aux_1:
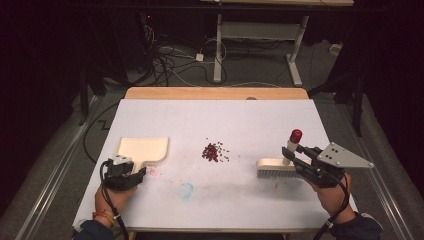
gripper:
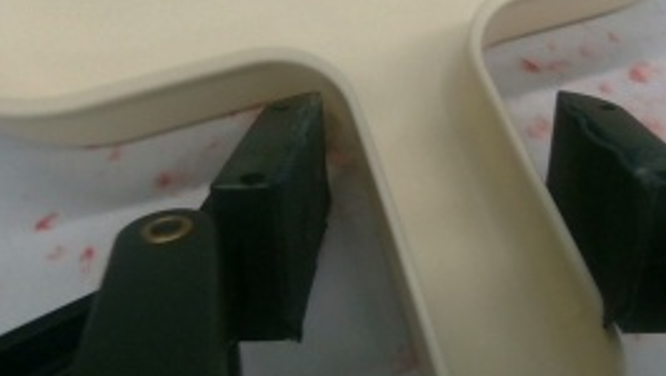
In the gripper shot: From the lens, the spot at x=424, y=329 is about 9 cm away.
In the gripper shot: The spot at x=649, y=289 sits 7 cm from the camera.
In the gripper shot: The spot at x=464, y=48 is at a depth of 12 cm.
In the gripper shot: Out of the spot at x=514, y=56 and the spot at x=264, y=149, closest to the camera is the spot at x=264, y=149.
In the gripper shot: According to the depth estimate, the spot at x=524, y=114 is 11 cm from the camera.
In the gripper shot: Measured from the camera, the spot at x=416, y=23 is 12 cm away.
